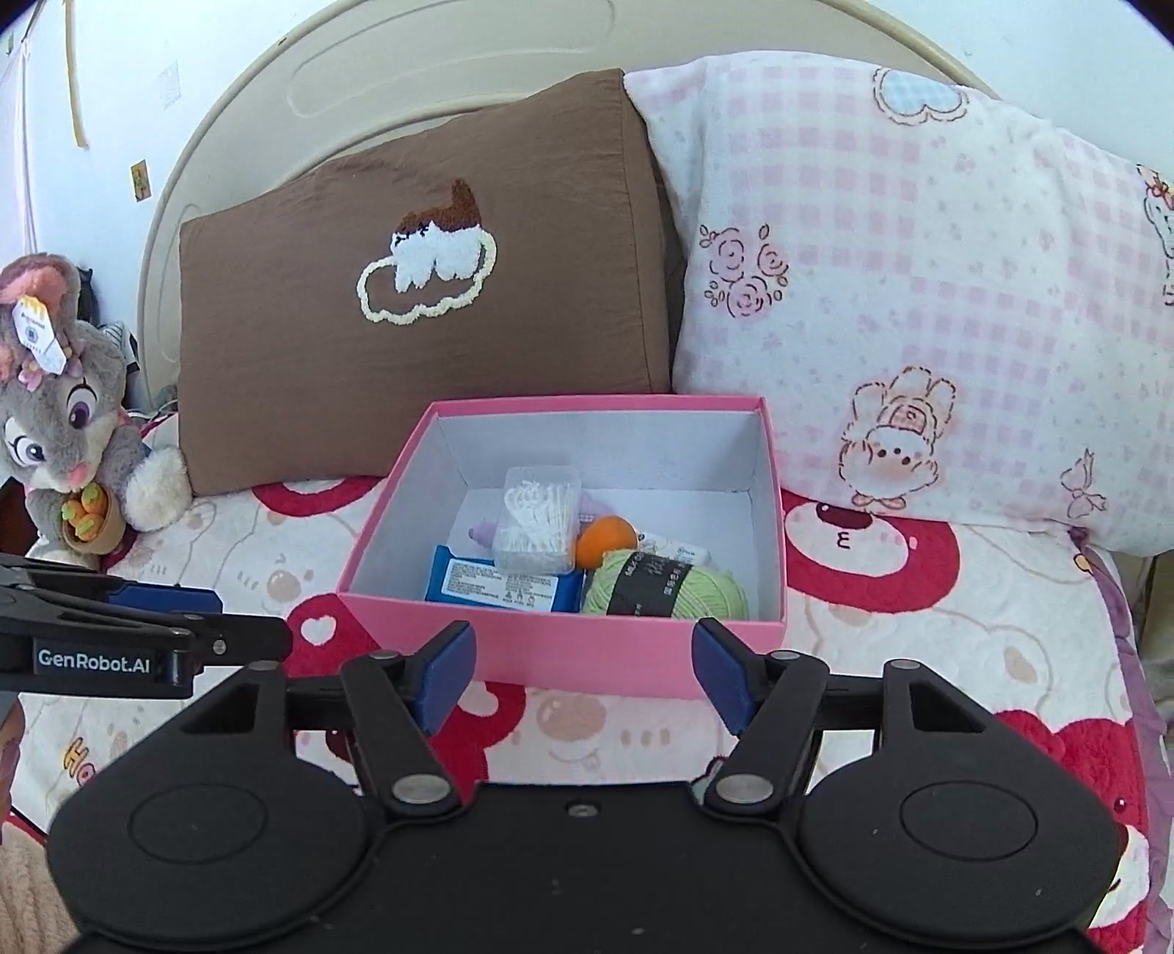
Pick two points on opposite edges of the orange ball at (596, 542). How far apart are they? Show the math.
Actual size ≈ 4.6 cm
Edges: (574, 554), (632, 525)
Size in pixels = sqrt((632 - 574)^2 + (554 - 525)^2) = 65 px
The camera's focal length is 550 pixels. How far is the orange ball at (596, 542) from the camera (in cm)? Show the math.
Depth = focal length * actual size / size in pixels = 550 * 4.6 / 65 = 38.9 cm
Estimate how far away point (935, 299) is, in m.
0.316
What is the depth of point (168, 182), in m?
0.541
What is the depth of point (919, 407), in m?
0.364
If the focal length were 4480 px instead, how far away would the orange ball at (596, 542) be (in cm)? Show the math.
Depth = focal length * actual size / size in pixels = 4480 * 4.6 / 65 = 317.0 cm
